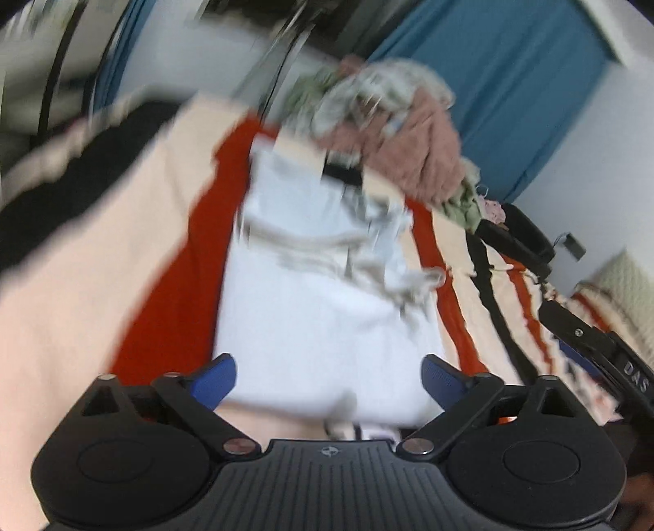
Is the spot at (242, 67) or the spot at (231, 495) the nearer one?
spot at (231, 495)
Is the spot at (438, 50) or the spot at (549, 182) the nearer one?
spot at (438, 50)
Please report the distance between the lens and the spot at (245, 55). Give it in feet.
4.0
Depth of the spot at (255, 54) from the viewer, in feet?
4.1
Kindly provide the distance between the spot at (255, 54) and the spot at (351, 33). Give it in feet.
1.9
